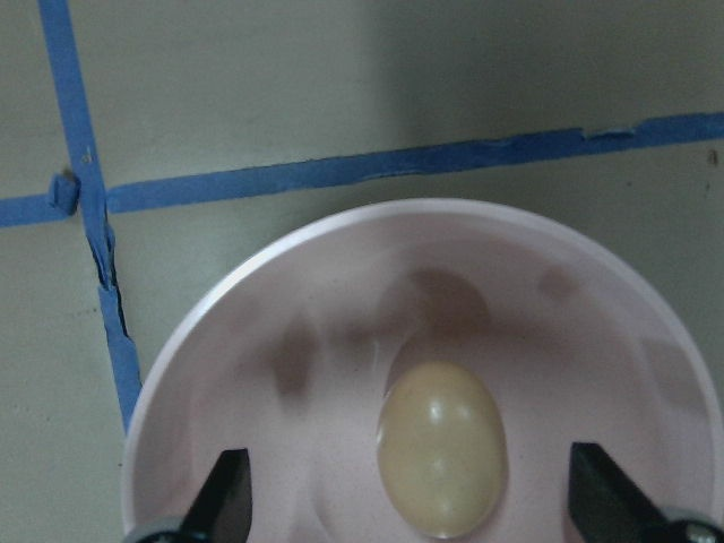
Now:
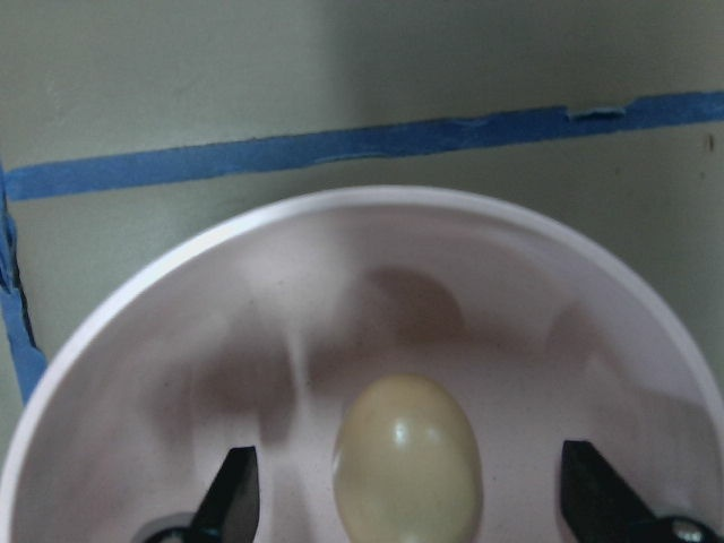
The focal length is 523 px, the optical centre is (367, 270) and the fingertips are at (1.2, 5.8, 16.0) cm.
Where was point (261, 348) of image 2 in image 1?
[318, 337]
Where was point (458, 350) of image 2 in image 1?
[487, 341]
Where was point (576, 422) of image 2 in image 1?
[594, 408]
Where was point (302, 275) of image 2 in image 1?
[352, 275]
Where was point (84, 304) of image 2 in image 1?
[168, 299]
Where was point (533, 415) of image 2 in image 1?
[555, 400]
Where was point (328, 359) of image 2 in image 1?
[374, 347]
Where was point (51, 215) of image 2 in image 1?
[143, 225]
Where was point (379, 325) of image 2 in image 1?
[418, 318]
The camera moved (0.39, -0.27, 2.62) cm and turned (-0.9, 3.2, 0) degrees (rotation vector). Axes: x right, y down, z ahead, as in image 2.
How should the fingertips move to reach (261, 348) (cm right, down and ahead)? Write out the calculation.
In image 1: (318, 337)
Lens distortion: small
Without the rotation = (318, 337) rotated by (0.9, -3.2, 0) degrees = (288, 329)
Parallax in x = 288 - 261 = 27 px
Pixels from centre = 288 - 367 = -79 px
Depth = (focal length * move right - pixels from centre * move ahead) / parallax = (523 * 0.39 - (-79) * 2.62) / 27 = (203.97 - (-206.98)) / 27 = 410.95 / 27 = 15.2 cm
Right of the camera = (x - centre x) * depth / focal length = (261 - 367) * 15.2 / 523 = -3.1 cm
Down from the camera = (y - centre y) * depth / focal length = (348 - 270) * 15.2 / 523 = 2.3 cm
From the fingertips = (right, down, depth) - fingertips = (-3.1, 2.3, 15.2) - (1.2, 5.8, 16.0) = (-4.3, -3.5, -0.8) cm
Would closing now pinch that exact spot? no
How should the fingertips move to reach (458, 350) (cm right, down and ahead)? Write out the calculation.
In image 1: (487, 341)
Lens distortion: small
Without the rotation = (487, 341) rotated by (0.9, -3.2, 0) degrees = (456, 332)
Parallax in y = 332 - 350 = -18 px
Pixels from centre = 332 - 270 = 62 px
Depth = (focal length * move down - pixels from centre * move ahead) / parallax = (523 * (-0.27) - 62 * 2.62) / (-18) = (-141.21 - 162.44) / (-18) = -303.65 / (-18) = 16.9 cm
Right of the camera = (x - centre x) * depth / focal length = (458 - 367) * 16.9 / 523 = 2.9 cm
Down from the camera = (y - centre y) * depth / focal length = (350 - 270) * 16.9 / 523 = 2.6 cm
From the fingertips = (right, down, depth) - fingertips = (2.9, 2.6, 16.9) - (1.2, 5.8, 16.0) = (1.7, -3.2, 0.9) cm
Would closing now pinch that exact spot? no
